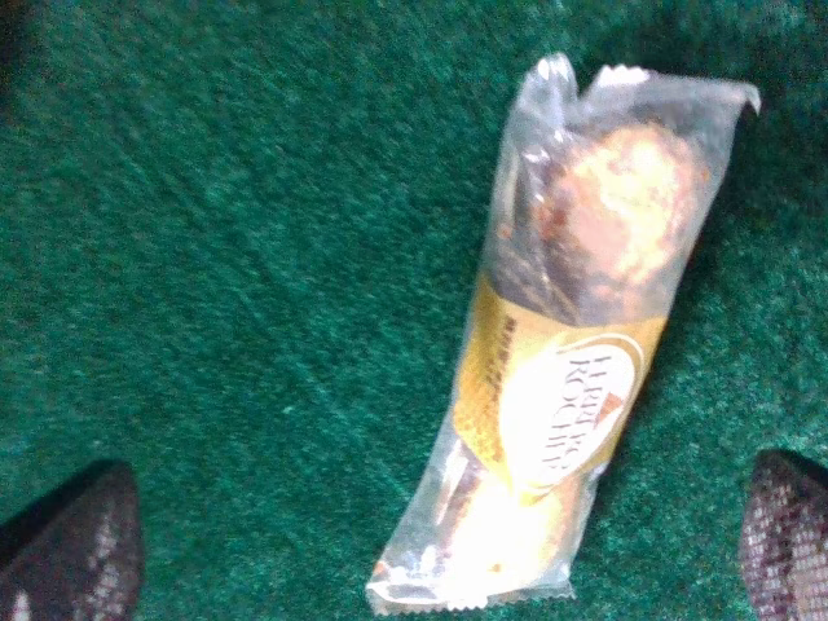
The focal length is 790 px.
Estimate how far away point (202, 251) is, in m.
0.200
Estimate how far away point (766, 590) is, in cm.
10.7
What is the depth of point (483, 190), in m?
0.183
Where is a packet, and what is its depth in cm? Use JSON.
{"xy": [608, 180], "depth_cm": 14.5}
